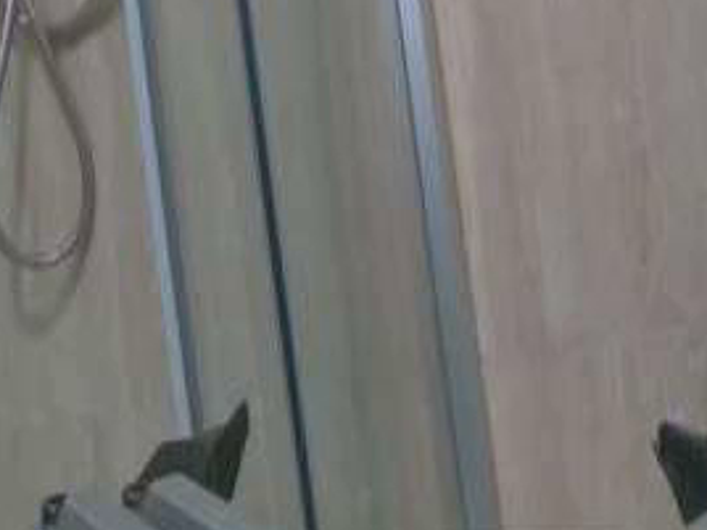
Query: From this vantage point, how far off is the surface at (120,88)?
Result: About 982 millimetres
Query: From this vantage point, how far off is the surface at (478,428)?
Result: About 866 millimetres
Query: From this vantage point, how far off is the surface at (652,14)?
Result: About 816 millimetres
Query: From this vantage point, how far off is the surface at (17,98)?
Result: About 1032 millimetres
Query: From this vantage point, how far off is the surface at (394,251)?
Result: About 822 millimetres
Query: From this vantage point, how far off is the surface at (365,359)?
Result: About 760 millimetres
